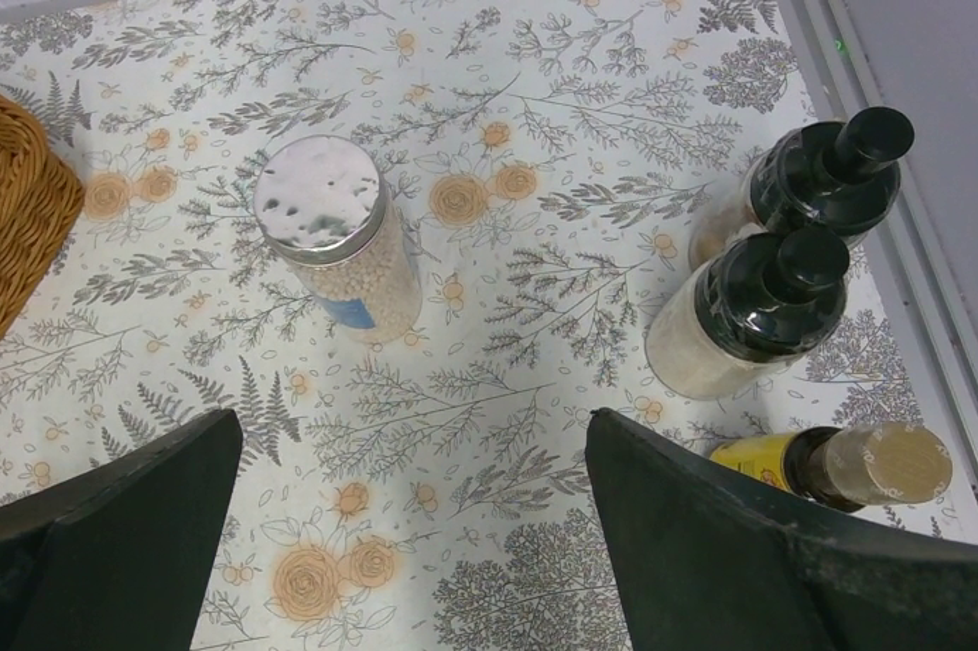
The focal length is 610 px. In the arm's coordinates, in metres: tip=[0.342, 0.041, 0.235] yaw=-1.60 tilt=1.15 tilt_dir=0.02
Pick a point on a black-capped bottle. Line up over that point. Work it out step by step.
Black-capped bottle: pixel (824, 180)
Where the gripper would land: (457, 478)
Offset right in the image ≈ 0.175 m
Offset up in the image ≈ 0.123 m
Image right, in the arm's axes = (cos(yaw), sin(yaw)) = (cos(-1.60), sin(-1.60)) = (-0.029, -1.000)
Image up, in the arm's axes = (-sin(yaw), cos(yaw)) = (1.000, -0.029)
Move = offset right × image right + offset up × image up = 0.175 × (-0.029, -1.000) + 0.123 × (1.000, -0.029) = (0.118, -0.179) m
Target = tip + move = (0.342, 0.041) + (0.118, -0.179) = (0.460, -0.138) m
Length of the move = √(0.118² + (-0.179)²) = 0.214 m
Lined up to begin with (within 0.02 m)? 0.214 ≥ 0.02, so no
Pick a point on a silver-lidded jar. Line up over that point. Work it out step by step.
Silver-lidded jar: pixel (325, 211)
Where the gripper would land: (457, 478)
Offset right in the image ≈ -0.045 m
Offset up in the image ≈ 0.103 m
Image right, in the arm's axes = (cos(yaw), sin(yaw)) = (cos(-1.60), sin(-1.60)) = (-0.029, -1.000)
Image up, in the arm's axes = (-sin(yaw), cos(yaw)) = (1.000, -0.029)
Move = offset right × image right + offset up × image up = -0.045 × (-0.029, -1.000) + 0.103 × (1.000, -0.029) = (0.104, 0.042) m
Target = tip + move = (0.342, 0.041) + (0.104, 0.042) = (0.446, 0.083) m
Length of the move = √(0.104² + 0.042²) = 0.112 m
Lined up to begin with (within 0.02 m)? 0.112 ≥ 0.02, so no
